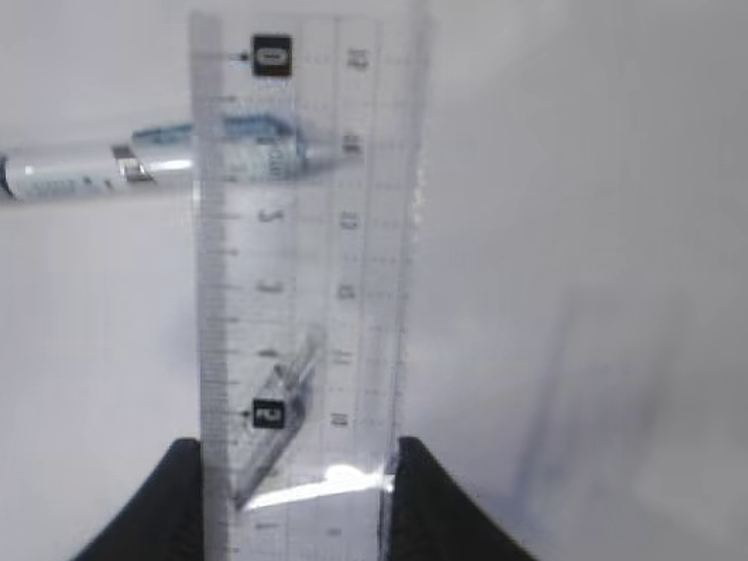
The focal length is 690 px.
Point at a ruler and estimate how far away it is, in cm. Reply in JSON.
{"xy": [304, 255], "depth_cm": 10.0}
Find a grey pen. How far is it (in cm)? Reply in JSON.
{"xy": [263, 149], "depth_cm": 9.4}
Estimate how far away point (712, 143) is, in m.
0.180
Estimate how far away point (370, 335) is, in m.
0.105
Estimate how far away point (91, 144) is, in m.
0.197
